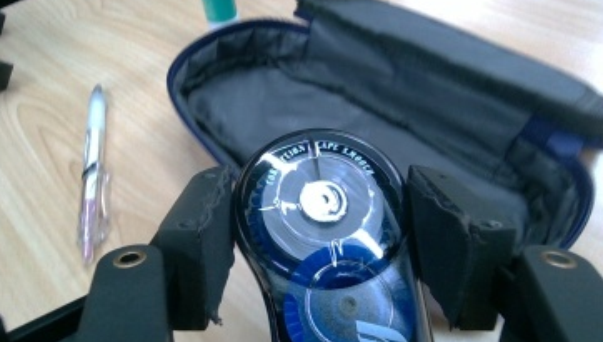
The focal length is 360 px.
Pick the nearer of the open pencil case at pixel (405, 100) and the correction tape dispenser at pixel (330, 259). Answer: The correction tape dispenser
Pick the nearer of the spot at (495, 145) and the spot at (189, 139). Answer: The spot at (495, 145)
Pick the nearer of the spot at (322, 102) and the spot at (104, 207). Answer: The spot at (104, 207)
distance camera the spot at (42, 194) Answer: 8.6 inches
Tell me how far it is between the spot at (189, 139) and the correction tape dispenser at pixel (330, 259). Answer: 7.1 inches
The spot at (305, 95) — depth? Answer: 9.8 inches
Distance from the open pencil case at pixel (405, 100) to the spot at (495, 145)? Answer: 2.3 inches
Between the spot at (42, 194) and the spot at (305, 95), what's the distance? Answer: 7.1 inches
